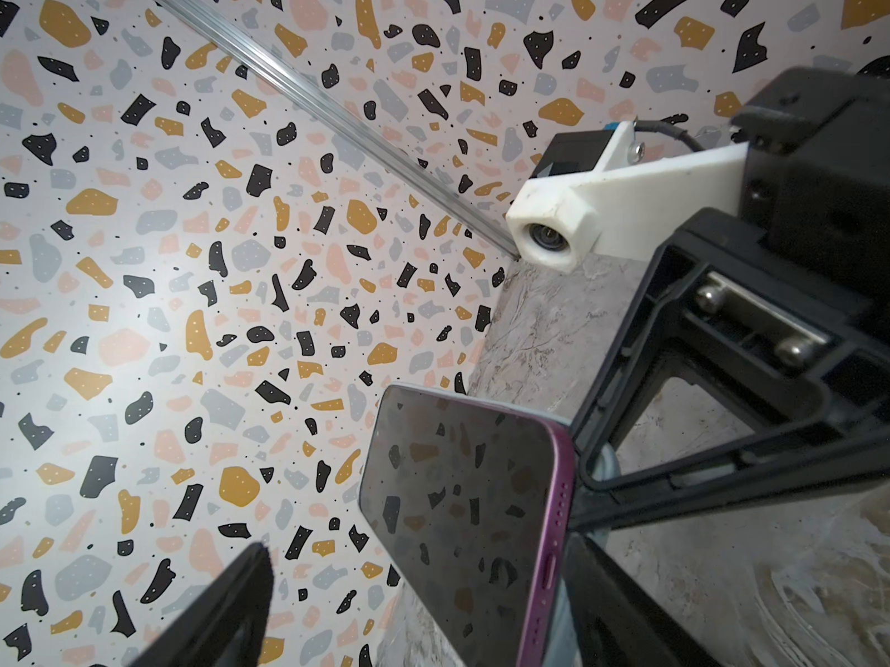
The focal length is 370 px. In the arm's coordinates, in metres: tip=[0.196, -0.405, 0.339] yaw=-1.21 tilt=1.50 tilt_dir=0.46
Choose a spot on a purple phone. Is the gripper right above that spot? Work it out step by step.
Purple phone: at (470, 464)
Spot straight below the gripper: (502, 603)
Offset right in the image: about 0.005 m, ignoring height (the point only appears left of the landing spot because of the viewpoint)
Offset up in the image: about 0.038 m
Image right, in the arm's axes = (cos(yaw), sin(yaw)) = (cos(-1.21), sin(-1.21)) = (0.353, -0.936)
Image up, in the arm's axes = (-sin(yaw), cos(yaw)) = (0.936, 0.353)
Move = offset right * image right + offset up * image up = 0.005 * (0.353, -0.936) + 0.038 * (0.936, 0.353) = (0.037, 0.009) m
Target = tip + move = (0.196, -0.405) + (0.037, 0.009) = (0.233, -0.396) m
Distance to move = sqrt(0.037^2 + 0.009^2) = 0.038 m
Lined up (within 0.02 m)? 0.038 >= 0.02, so no
